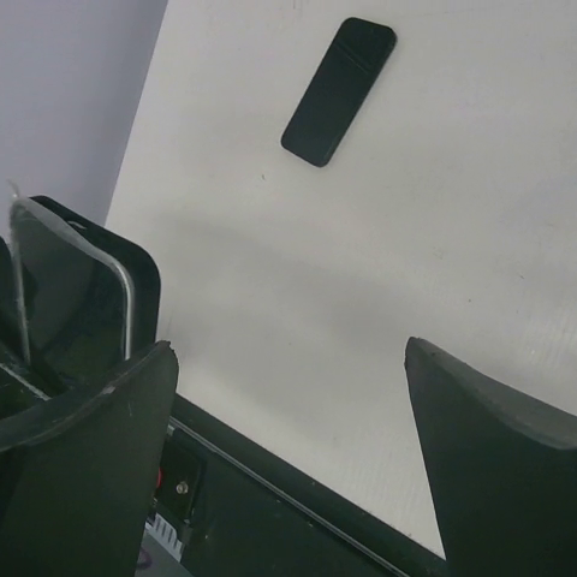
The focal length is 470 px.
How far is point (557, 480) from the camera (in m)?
0.07
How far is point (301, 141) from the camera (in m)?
0.49
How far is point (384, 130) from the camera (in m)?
0.44
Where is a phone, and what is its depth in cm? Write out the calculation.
Location: (361, 47)
Endpoints: (299, 157), (374, 23)
Apparent size = sqrt((374 - 299)^2 + (157 - 23)^2) = 154 px
Actual size ≈ 14.8 cm
Distance from the camera = focal length * actual size / apparent size = 470 * 14.8 / 154 = 45.2 cm
